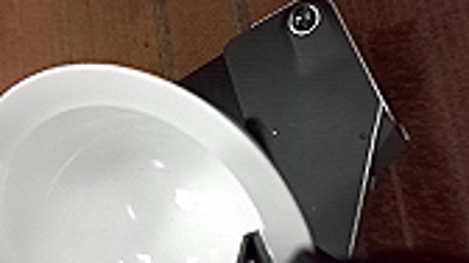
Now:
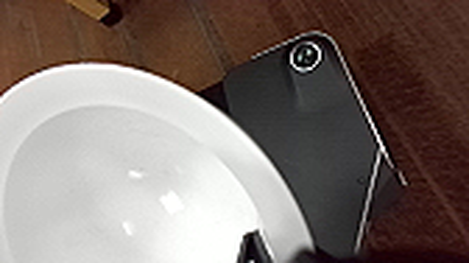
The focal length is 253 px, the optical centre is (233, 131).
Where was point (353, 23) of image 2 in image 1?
out of view
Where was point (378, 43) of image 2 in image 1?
[396, 27]
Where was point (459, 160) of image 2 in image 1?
[427, 162]
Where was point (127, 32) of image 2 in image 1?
out of view
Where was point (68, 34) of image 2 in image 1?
out of view
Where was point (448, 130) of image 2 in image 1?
[429, 132]
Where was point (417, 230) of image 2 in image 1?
[367, 211]
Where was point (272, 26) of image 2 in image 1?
out of view
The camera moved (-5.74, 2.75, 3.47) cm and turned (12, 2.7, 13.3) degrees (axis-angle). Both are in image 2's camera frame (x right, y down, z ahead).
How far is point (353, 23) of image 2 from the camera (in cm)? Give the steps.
Match in image 1: out of view, so can't triangulate
Estimated depth ≈ 69.1 cm
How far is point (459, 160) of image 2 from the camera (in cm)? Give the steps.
Match in image 1: (427, 162)
Lens distortion: small
With the camera's turn undone = (427, 162) rotated by (-12, -2.7, -13.3) degrees = (422, 170)
Shift in x = 422 - 459 = -37 px
Pixels from centre = 422 - 233 = 189 px
Depth = (focal length · move right - pixels from centre · move ahead) / shift = (253 · (-5.74) - 189 · 3.47) / (-37) = (-1452.22 - 655.83) / (-37) = -2108.05 / (-37) = 57.0 cm
